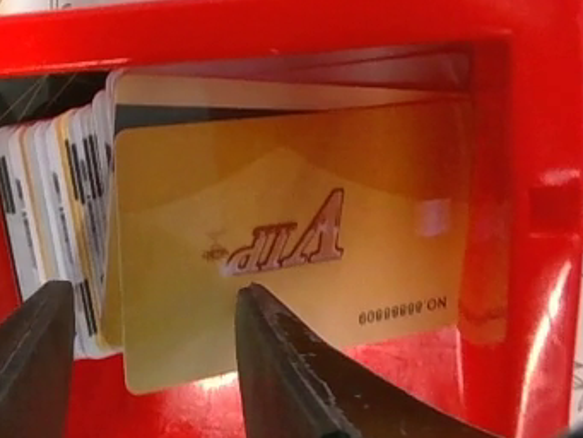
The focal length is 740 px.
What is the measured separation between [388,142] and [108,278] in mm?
62

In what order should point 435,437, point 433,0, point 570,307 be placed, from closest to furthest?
1. point 435,437
2. point 433,0
3. point 570,307

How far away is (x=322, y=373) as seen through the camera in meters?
0.097

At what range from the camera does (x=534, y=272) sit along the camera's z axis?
0.451ft

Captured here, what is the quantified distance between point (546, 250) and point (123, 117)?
0.077 meters

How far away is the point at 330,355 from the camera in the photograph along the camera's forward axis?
4.13 inches

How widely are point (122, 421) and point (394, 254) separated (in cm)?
10.7

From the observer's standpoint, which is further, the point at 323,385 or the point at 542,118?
the point at 542,118

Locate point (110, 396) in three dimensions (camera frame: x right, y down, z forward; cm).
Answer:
(-5.3, 5.1, 21.0)

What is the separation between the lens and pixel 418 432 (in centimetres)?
7.8

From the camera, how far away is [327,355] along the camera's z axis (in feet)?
0.343

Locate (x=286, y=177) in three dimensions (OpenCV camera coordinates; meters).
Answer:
(-0.002, -0.008, 0.145)

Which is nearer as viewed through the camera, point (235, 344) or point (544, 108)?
point (544, 108)

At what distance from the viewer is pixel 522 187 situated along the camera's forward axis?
132 millimetres

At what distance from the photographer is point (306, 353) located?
105 millimetres

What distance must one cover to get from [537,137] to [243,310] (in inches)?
2.25

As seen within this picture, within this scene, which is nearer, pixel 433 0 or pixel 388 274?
pixel 433 0

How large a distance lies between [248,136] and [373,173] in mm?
26

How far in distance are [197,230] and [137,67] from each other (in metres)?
0.033

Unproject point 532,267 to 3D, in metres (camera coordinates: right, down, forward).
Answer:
(0.041, 0.008, 0.137)

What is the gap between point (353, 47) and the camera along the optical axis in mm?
123

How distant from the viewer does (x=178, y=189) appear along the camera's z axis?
139 mm

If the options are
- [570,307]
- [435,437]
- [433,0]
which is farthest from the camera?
[570,307]
